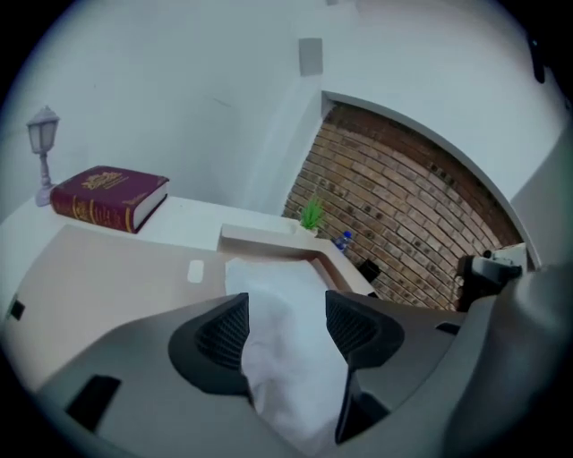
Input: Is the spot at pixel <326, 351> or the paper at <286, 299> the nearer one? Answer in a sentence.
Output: The nearer to the camera, of the spot at pixel <326, 351> and the paper at <286, 299>, is the spot at pixel <326, 351>.
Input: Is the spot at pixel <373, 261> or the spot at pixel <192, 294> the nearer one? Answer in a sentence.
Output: The nearer to the camera, of the spot at pixel <373, 261> and the spot at pixel <192, 294>, is the spot at pixel <192, 294>.
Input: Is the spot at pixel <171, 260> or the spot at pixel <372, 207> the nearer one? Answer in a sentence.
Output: The nearer to the camera, of the spot at pixel <171, 260> and the spot at pixel <372, 207>, is the spot at pixel <171, 260>.
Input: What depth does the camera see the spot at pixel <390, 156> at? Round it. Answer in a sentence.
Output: Seen from the camera, the spot at pixel <390, 156> lies at a depth of 0.58m.
